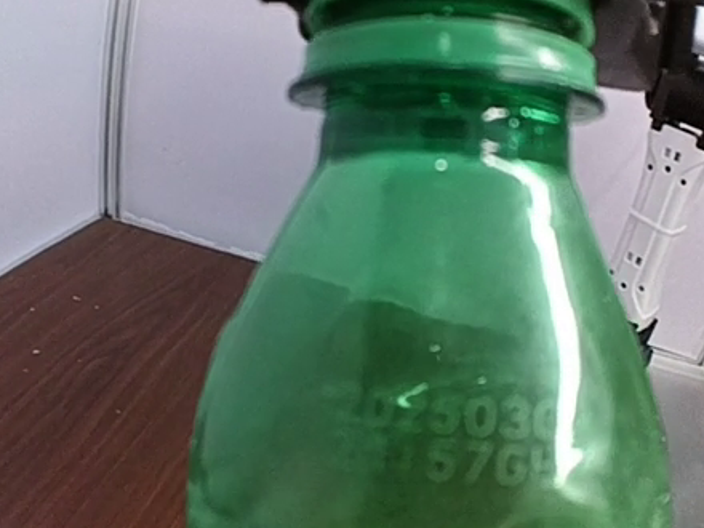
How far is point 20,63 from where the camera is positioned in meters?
0.59

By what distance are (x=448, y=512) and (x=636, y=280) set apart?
1.547 feet

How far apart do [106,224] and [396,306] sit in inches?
33.41

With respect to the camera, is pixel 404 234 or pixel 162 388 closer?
pixel 404 234

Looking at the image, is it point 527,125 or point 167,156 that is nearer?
point 527,125

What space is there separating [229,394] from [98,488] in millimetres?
411

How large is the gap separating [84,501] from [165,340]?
0.764ft

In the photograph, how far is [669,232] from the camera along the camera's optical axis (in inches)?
16.45

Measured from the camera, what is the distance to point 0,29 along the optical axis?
0.54 metres

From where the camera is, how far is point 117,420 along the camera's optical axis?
1.494ft

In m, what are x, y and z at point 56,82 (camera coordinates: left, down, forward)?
(0.427, -0.259, 0.668)

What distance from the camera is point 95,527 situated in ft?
1.15

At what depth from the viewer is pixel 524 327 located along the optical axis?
5.3 cm

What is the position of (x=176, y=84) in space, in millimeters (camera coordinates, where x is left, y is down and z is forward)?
(273, -275, 771)

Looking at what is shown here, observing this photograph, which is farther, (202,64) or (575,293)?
(202,64)

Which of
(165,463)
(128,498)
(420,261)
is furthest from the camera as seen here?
(165,463)

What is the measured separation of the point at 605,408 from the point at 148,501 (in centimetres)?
42.0

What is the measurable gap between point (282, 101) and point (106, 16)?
1.072 ft

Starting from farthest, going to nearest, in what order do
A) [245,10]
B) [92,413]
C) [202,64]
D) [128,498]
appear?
1. [202,64]
2. [245,10]
3. [92,413]
4. [128,498]

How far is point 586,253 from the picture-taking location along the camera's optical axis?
0.195 ft

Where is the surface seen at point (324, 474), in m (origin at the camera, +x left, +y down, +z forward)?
(0.003, 0.022, 0.053)

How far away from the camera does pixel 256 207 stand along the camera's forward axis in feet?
2.64

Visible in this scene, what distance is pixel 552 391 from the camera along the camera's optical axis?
0.171 feet
